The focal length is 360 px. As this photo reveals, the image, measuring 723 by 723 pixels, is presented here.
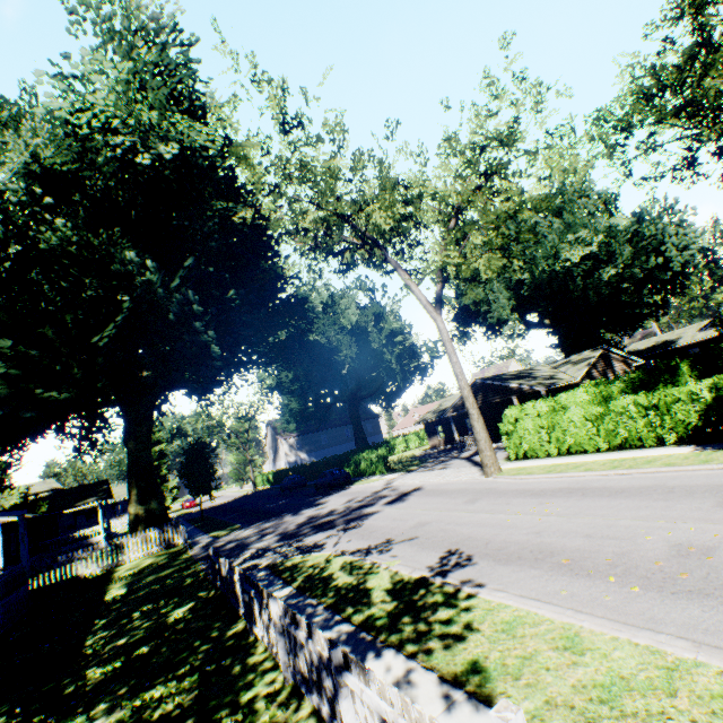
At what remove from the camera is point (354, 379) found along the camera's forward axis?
5784 centimetres

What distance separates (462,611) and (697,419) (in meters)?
13.3

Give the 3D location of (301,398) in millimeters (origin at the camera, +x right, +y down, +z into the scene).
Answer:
(-9305, 5653, 55656)

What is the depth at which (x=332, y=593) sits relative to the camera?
885cm

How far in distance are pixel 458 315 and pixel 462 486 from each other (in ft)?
122

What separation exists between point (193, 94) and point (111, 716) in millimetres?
27982

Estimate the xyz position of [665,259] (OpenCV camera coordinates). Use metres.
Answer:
(29.40, -9.87, 34.91)

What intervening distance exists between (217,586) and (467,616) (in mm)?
9301

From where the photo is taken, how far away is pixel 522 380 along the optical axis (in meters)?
29.2

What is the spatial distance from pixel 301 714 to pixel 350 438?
2520 inches

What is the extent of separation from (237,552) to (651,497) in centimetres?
1579

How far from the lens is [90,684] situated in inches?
308

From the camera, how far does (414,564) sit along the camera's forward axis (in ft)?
31.6

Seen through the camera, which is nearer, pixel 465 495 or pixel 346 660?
pixel 346 660

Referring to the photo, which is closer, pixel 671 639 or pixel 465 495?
pixel 671 639

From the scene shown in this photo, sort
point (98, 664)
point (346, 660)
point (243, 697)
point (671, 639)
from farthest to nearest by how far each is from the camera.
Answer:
1. point (98, 664)
2. point (243, 697)
3. point (671, 639)
4. point (346, 660)

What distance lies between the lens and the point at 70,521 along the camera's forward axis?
2099 inches

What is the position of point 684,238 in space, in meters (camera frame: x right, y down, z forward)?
(28.15, -10.70, 31.55)

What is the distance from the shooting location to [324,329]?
46.8m

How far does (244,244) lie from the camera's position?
27.8 meters

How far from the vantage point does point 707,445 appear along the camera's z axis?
12.9m

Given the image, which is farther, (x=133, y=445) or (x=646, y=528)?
(x=133, y=445)

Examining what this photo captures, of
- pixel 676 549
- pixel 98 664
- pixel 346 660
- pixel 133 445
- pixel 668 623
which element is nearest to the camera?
pixel 346 660
